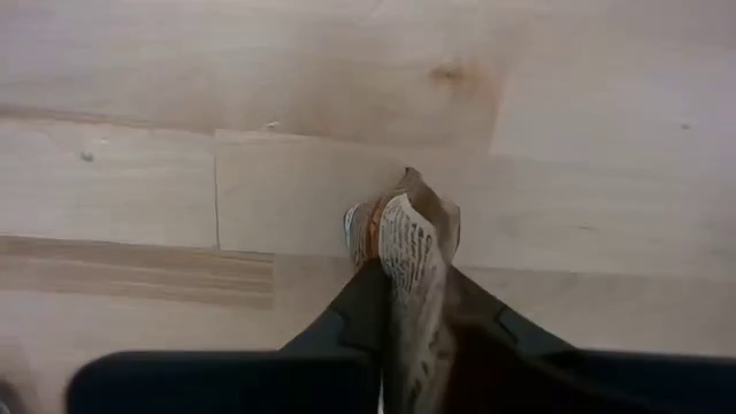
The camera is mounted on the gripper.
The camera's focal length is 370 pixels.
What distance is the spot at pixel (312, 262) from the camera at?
149mm
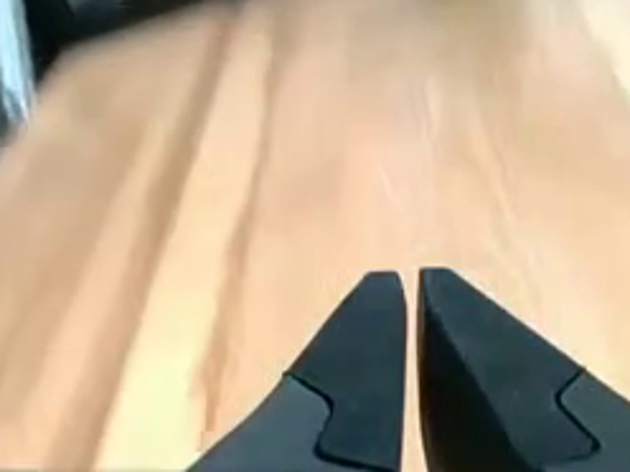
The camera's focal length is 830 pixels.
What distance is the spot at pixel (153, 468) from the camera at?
303mm
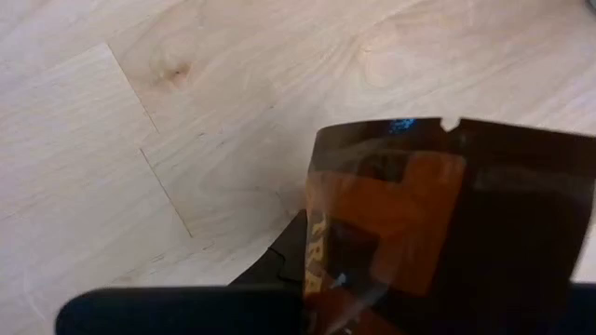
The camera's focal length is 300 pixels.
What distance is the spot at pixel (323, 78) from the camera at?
139mm
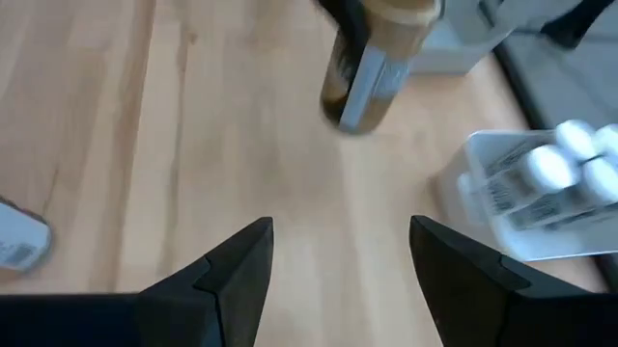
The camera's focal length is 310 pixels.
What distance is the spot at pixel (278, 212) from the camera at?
340mm
